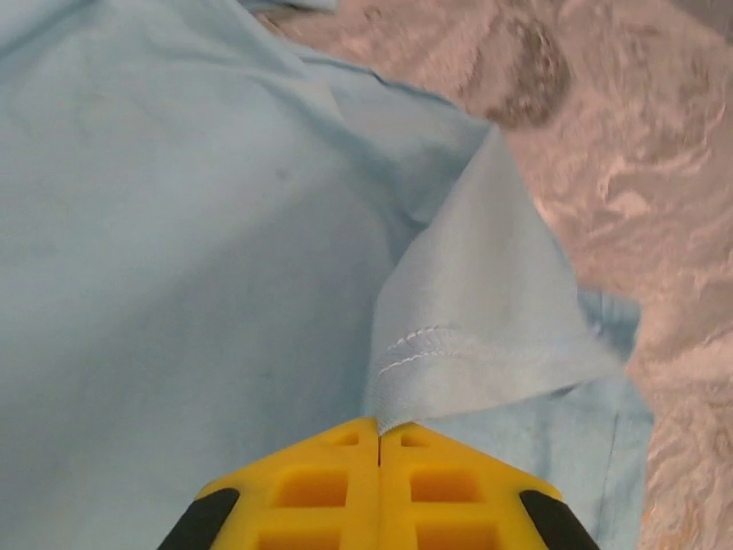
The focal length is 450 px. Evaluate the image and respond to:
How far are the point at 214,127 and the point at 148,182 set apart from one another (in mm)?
53

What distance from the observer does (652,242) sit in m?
0.306

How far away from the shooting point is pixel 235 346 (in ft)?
0.769

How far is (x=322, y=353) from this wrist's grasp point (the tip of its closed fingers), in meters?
0.151

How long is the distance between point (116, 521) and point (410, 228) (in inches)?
8.27

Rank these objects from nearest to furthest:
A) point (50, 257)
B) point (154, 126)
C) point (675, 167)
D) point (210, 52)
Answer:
point (50, 257) → point (154, 126) → point (210, 52) → point (675, 167)

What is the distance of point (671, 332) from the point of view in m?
0.284

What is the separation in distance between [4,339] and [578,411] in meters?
0.299

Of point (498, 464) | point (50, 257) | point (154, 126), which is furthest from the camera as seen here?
point (154, 126)

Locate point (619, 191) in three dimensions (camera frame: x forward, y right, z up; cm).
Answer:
(31.6, 17.5, 5.9)

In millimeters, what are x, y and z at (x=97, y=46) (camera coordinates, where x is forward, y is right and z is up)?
(284, -175, 146)

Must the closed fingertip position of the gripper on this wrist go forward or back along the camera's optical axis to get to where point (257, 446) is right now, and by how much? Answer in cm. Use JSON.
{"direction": "forward", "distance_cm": 12.7}

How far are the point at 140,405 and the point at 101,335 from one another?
1.63 inches

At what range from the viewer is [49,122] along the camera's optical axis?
0.853 feet

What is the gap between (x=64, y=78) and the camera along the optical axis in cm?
27.2

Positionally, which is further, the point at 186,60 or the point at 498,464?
the point at 186,60

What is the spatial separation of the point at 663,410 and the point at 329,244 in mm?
221

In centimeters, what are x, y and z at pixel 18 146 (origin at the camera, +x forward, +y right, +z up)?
(25.2, -20.0, 7.3)

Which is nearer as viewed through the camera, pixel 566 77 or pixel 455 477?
pixel 455 477

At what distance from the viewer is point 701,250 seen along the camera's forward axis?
1.022 feet

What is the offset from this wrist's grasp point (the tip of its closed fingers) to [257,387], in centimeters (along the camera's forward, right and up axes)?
(13.6, -6.0, -2.2)

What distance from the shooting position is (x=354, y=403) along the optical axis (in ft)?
0.769

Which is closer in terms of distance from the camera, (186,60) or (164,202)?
(164,202)

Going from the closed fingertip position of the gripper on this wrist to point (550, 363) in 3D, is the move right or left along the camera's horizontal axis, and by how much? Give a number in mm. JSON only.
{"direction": "right", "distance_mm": 91}

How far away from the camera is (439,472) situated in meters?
0.071

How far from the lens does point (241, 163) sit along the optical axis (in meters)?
0.272

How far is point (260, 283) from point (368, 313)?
62mm
